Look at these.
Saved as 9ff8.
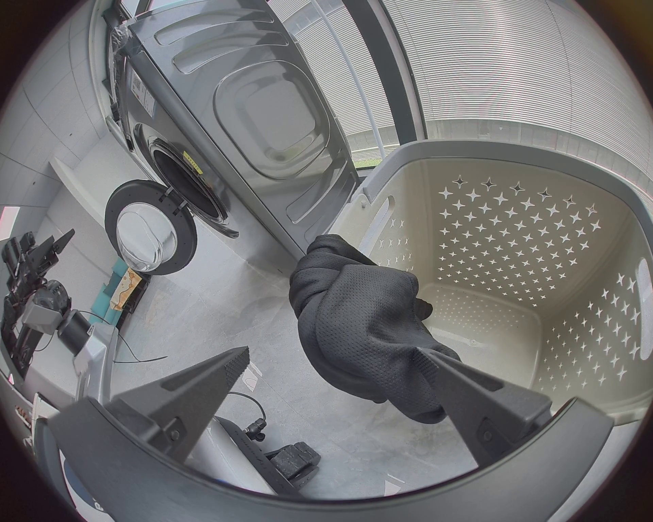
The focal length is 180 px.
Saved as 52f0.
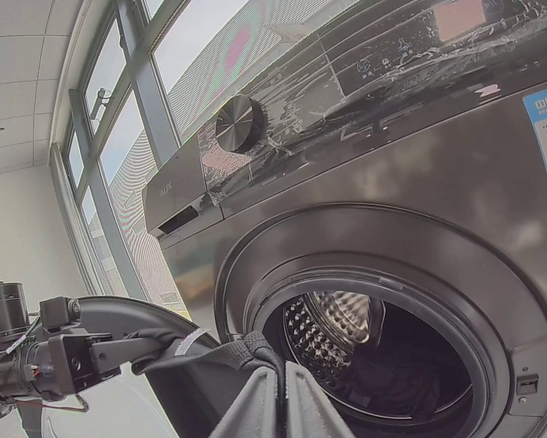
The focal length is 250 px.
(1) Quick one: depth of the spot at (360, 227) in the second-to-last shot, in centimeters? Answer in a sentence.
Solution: Looking through the camera, the spot at (360, 227) in the second-to-last shot is about 17.5 cm away.
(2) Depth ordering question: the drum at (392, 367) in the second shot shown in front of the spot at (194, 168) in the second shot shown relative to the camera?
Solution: no
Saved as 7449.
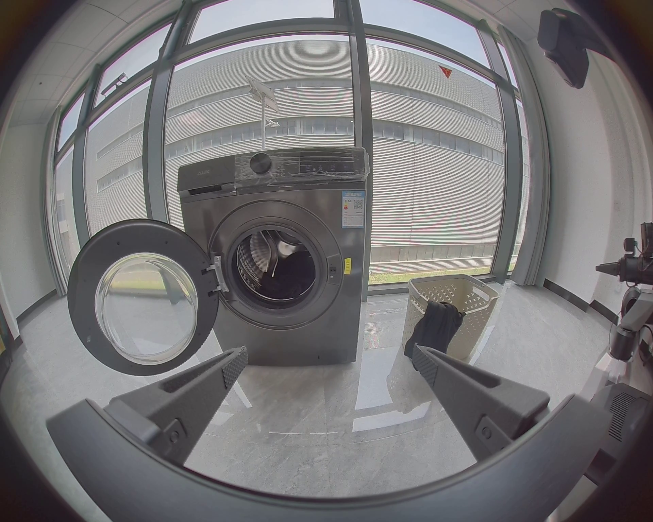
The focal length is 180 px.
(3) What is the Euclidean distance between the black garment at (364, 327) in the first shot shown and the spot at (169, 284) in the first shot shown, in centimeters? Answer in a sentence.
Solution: The black garment at (364, 327) in the first shot shown and the spot at (169, 284) in the first shot shown sit about 202.9 cm from each other.
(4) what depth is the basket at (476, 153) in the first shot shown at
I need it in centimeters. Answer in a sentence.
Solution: The basket at (476, 153) in the first shot shown has a depth from the camera of 15.5 cm.
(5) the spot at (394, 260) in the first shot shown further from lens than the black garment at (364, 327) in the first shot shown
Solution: yes
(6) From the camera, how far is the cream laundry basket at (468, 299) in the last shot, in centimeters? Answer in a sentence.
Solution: The depth of the cream laundry basket at (468, 299) in the last shot is 73.0 cm.
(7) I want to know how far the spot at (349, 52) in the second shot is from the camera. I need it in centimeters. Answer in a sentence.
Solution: Measured from the camera, the spot at (349, 52) in the second shot is 17.7 cm away.
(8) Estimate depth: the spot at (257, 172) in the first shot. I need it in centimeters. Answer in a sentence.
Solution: Relative to the camera, the spot at (257, 172) in the first shot sits at a depth of 30.4 cm.
